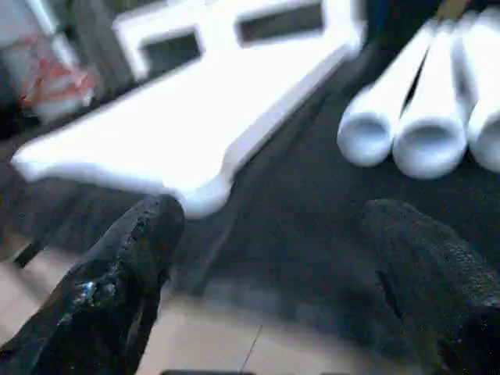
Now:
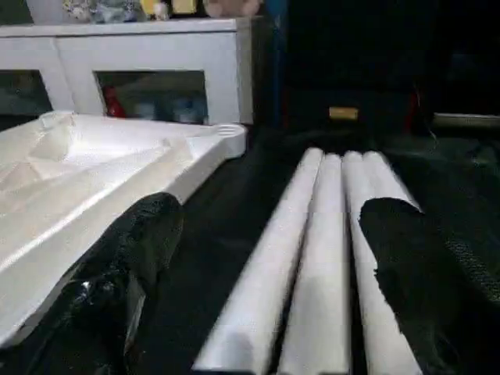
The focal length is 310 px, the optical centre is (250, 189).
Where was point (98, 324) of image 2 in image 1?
on the gripper
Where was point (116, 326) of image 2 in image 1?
on the gripper
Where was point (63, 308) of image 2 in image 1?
on the gripper
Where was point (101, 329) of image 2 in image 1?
on the gripper
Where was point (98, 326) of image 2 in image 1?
on the gripper
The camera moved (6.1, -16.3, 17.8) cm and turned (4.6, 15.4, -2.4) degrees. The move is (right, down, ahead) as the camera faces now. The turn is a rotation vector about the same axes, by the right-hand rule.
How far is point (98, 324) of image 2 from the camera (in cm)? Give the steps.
Same point in image 1: it moves with the camera, so can't triangulate
Depth ≈ 6.3 cm
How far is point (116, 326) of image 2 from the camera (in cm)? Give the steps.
Same point in image 1: it moves with the camera, so can't triangulate
Depth ≈ 6.8 cm
